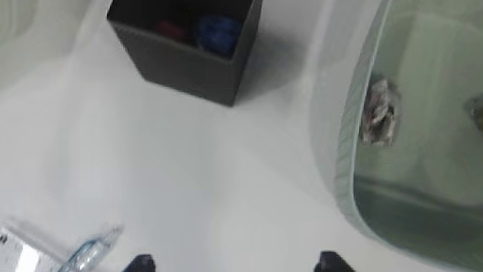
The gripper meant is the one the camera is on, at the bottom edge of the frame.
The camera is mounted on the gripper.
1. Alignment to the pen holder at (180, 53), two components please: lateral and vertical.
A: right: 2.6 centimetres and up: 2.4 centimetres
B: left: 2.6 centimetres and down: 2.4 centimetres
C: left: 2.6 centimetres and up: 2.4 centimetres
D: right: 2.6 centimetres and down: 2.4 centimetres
C
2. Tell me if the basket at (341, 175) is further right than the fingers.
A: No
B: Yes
B
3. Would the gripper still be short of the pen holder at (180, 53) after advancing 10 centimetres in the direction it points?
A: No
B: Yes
B
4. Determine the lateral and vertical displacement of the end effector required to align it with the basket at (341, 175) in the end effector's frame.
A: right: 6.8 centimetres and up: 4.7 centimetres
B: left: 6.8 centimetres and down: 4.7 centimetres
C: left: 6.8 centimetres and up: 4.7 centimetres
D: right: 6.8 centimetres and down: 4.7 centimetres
D
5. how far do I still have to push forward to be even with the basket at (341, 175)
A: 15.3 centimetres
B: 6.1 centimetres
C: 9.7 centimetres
A
